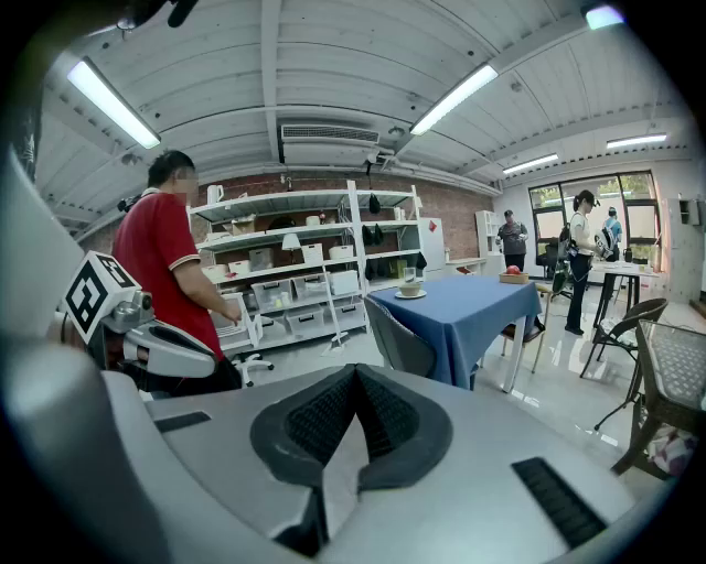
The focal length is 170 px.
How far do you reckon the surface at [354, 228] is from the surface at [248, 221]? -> 4 feet.
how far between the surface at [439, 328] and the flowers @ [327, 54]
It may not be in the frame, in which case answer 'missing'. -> missing
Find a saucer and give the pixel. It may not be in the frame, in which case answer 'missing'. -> [403, 296]
